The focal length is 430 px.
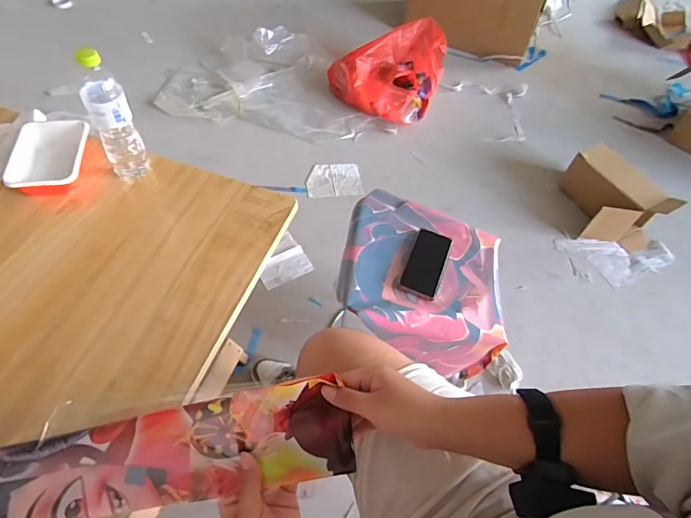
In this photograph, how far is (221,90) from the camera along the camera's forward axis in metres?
1.77

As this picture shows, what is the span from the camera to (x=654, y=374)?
117.4 centimetres

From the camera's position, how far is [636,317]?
4.108ft

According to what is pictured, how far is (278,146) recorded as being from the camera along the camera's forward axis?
1.62m

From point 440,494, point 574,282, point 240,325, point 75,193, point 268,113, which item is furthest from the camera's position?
point 268,113

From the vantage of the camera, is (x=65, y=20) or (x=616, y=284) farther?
(x=65, y=20)

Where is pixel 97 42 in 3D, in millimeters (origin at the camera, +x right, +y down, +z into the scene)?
(-1102, -963, 1968)

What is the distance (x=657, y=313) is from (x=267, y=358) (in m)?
1.13

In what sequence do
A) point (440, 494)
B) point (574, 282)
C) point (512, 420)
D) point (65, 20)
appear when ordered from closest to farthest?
point (512, 420)
point (440, 494)
point (574, 282)
point (65, 20)

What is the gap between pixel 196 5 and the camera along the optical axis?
223.6 cm

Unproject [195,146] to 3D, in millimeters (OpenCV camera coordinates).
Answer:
(-564, -422, 1643)

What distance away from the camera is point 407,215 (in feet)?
3.10

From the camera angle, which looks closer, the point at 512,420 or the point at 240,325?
the point at 512,420

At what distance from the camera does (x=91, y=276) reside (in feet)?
2.21

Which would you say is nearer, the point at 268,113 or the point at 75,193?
the point at 75,193

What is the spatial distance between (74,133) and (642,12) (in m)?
2.33

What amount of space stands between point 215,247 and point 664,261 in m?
1.31

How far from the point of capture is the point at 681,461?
1.085ft

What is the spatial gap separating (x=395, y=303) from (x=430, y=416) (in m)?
0.39

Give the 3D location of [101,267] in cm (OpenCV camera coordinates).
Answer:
(-38.6, 1.4, 68.5)

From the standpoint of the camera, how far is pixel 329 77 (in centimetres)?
184.5

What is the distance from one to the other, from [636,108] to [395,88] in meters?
0.91

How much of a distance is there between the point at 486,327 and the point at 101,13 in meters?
2.34
